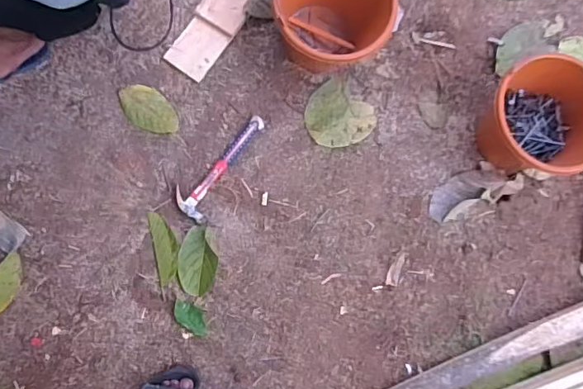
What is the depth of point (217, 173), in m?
1.059
